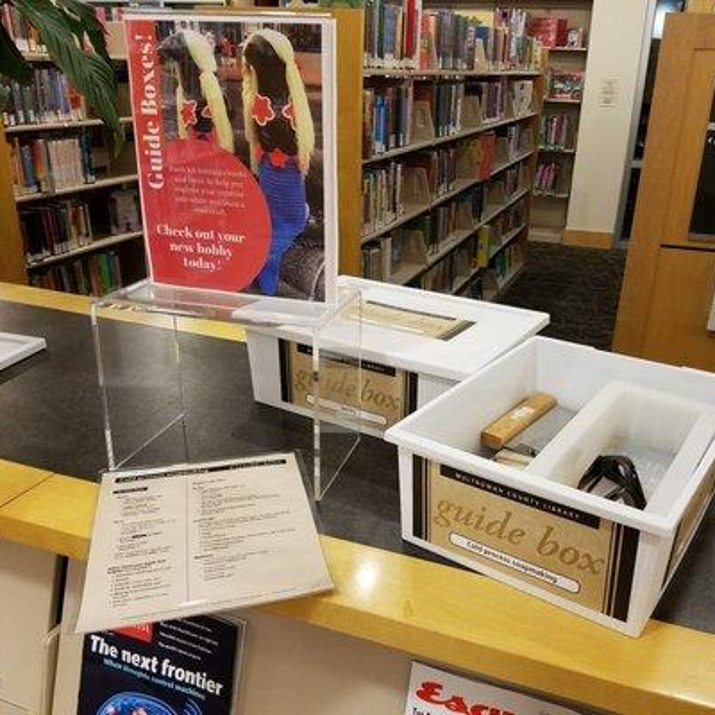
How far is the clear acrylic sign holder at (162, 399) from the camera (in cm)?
97.3
